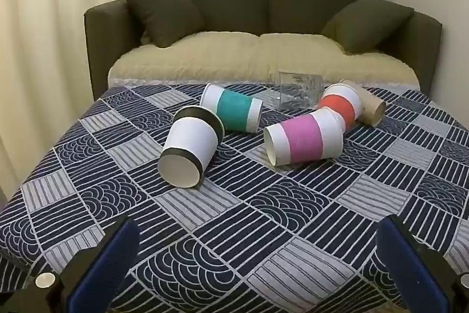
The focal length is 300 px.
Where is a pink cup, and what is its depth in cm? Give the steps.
Position in the image: (312, 136)
Edges: (299, 116), (307, 161)
Size in the image = √((307 − 299)² + (161 − 116)²) = 46 px
Actual size ≈ 6.0 cm
Depth = focal length × actual size / size in the image = 300 × 6.0 / 46 = 39.1 cm
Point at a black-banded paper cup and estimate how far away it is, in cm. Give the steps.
Position in the image: (195, 136)
Edges: (167, 137), (212, 156)
Size in the image = √((212 − 167)² + (156 − 137)²) = 49 px
Actual size ≈ 6.2 cm
Depth = focal length × actual size / size in the image = 300 × 6.2 / 49 = 38.0 cm
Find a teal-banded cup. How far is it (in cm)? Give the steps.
Position in the image: (238, 110)
Edges: (200, 100), (259, 120)
Size in the image = √((259 − 200)² + (120 − 100)²) = 62 px
Actual size ≈ 9.6 cm
Depth = focal length × actual size / size in the image = 300 × 9.6 / 62 = 46.5 cm
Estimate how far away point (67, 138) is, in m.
0.45
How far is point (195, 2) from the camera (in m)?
1.30
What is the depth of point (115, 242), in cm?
8.8
